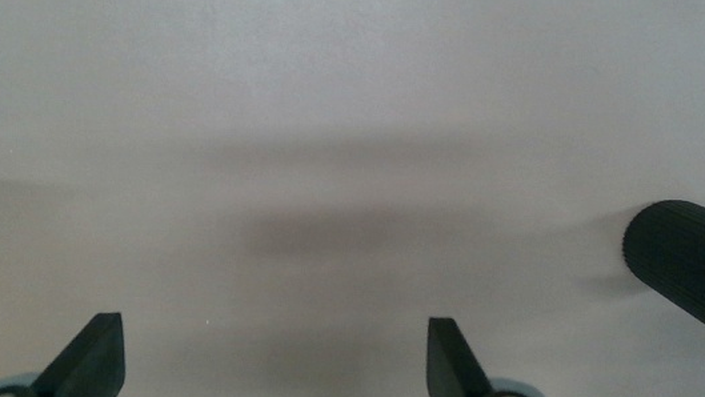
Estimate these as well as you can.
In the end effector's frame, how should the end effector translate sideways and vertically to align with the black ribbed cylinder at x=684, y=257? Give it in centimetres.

34 cm right / 8 cm down

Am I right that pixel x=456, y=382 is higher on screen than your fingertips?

no

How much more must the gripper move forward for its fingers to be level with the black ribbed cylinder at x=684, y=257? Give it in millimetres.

around 271 mm

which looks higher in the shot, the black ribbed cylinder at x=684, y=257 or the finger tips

the black ribbed cylinder at x=684, y=257

